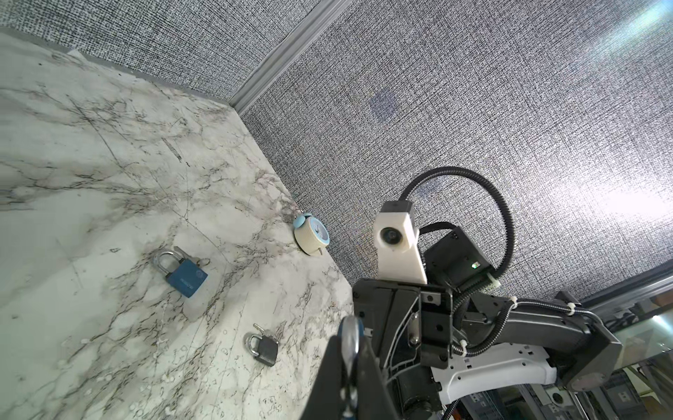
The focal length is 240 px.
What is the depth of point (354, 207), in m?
0.728
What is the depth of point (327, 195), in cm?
73.7
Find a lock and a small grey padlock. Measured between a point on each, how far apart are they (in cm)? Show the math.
Lock: pixel (185, 279), depth ≈ 29.3 cm
Small grey padlock: pixel (265, 355), depth ≈ 33.2 cm
Gap in the image plane ≈ 13.9 cm
Depth gap = 33.2 - 29.3 = 3.9 cm
Total distance = √(gap in the image plane² + depth gap²) = √(13.9² + 3.9²) = 14.4 cm
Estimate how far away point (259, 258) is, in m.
0.439
